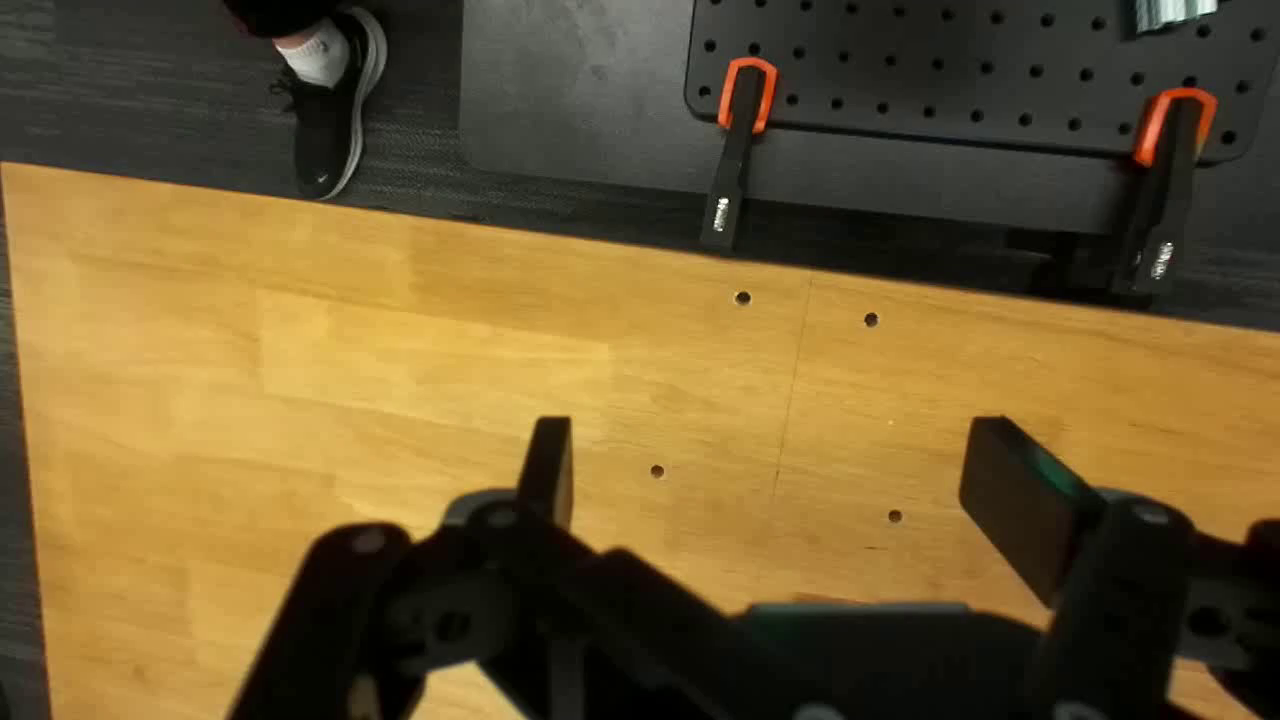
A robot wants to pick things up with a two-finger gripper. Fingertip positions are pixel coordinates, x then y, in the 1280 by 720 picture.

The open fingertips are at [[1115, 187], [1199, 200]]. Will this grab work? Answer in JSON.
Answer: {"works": true}

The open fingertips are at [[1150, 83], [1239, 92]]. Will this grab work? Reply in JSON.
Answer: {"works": false, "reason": "slips"}

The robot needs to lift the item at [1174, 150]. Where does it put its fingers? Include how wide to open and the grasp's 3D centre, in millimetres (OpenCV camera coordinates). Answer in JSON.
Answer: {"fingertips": [[1115, 189], [1198, 198]], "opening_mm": 44, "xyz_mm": [301, -99, 430]}

